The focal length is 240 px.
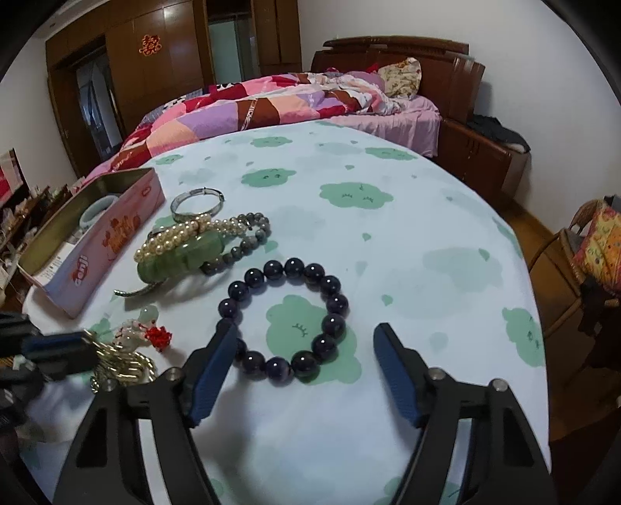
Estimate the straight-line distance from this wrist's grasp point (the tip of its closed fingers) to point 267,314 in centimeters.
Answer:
2.7

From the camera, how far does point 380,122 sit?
0.999m

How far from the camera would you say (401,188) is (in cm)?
22.0

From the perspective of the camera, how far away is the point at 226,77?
2787 millimetres

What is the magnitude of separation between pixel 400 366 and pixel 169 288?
16.4 centimetres

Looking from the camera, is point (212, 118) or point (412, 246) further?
point (212, 118)

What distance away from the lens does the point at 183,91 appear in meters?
2.183

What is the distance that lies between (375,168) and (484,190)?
127.8 cm

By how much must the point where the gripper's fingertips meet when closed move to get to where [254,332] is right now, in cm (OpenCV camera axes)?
(-3.0, 0.3, 0.5)

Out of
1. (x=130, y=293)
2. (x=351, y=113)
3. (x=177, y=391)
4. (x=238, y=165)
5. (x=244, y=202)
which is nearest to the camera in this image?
(x=177, y=391)

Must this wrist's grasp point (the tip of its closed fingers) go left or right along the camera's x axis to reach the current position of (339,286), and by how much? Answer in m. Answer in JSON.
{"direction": "right", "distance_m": 0.021}

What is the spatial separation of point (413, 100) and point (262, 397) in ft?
5.541

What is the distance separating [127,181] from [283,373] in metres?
0.334

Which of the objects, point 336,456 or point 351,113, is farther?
point 351,113

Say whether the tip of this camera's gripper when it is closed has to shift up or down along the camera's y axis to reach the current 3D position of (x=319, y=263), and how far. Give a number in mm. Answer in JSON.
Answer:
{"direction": "up", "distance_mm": 38}

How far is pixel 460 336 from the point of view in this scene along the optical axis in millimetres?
110

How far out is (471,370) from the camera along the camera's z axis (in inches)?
3.75

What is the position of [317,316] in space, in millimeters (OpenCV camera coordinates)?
(8, 30, 138)

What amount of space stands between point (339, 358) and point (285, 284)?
6.2 centimetres

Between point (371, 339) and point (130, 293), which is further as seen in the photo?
point (130, 293)

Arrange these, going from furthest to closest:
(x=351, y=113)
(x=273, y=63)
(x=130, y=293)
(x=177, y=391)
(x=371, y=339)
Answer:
(x=273, y=63) > (x=351, y=113) > (x=130, y=293) > (x=371, y=339) > (x=177, y=391)

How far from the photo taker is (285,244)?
18.4cm

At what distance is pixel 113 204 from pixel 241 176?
15.7 cm

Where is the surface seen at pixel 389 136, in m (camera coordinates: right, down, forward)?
(0.448, -0.666, 1.045)

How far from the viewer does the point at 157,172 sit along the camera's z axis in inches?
12.43

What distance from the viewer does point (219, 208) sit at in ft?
0.751

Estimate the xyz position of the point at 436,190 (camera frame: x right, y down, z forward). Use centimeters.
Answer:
(14.0, -7.9, 21.2)
